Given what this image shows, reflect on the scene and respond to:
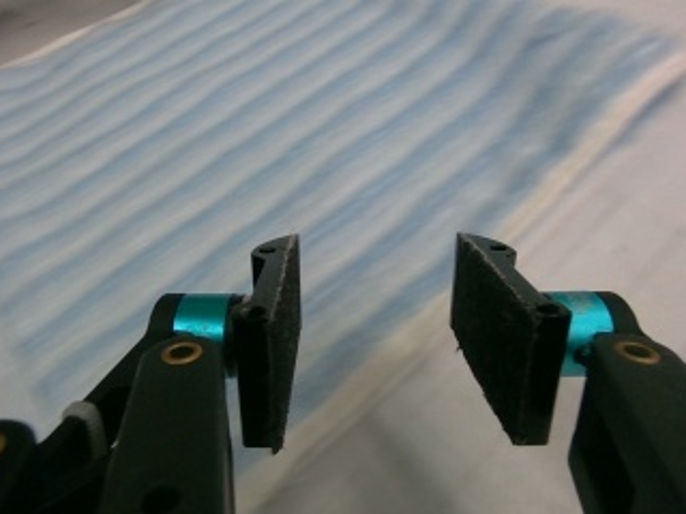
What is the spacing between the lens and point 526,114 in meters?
0.185

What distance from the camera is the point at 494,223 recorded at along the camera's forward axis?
157 mm

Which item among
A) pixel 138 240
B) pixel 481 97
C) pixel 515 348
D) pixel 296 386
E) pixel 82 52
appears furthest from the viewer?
pixel 82 52

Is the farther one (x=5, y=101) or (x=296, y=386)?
(x=5, y=101)

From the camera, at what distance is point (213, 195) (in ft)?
0.593

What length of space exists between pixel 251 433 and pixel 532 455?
0.077 m

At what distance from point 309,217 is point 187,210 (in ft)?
0.160

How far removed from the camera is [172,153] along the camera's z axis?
198 mm

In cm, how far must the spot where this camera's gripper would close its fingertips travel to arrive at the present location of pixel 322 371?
3.6

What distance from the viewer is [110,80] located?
0.779ft

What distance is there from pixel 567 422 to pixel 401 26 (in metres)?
0.197

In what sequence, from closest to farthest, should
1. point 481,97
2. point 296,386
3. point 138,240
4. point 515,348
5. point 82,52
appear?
point 515,348 < point 296,386 < point 138,240 < point 481,97 < point 82,52

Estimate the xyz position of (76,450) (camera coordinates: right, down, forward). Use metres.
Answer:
(-0.035, 0.025, 0.060)

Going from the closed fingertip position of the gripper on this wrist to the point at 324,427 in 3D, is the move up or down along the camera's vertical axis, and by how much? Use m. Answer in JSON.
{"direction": "down", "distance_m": 0.039}

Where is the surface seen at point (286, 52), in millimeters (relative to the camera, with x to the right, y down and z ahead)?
(-28, -102, 230)

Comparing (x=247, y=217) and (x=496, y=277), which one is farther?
(x=247, y=217)

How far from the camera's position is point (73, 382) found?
141mm

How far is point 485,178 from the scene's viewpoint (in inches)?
6.65

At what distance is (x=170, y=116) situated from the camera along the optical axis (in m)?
0.213

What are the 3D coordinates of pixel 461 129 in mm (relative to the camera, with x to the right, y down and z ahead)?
(46, -50, 184)

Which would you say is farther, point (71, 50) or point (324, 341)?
point (71, 50)

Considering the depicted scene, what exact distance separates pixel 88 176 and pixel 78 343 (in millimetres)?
82

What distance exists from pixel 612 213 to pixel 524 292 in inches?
3.99

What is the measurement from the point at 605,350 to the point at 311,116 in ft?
0.523

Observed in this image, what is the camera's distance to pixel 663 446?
5.0 cm

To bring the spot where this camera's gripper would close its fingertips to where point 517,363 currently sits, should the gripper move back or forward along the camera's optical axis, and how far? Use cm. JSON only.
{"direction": "back", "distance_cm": 3.9}

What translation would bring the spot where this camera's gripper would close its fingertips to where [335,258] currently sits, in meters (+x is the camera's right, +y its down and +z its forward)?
(-0.008, -0.006, 0.044)
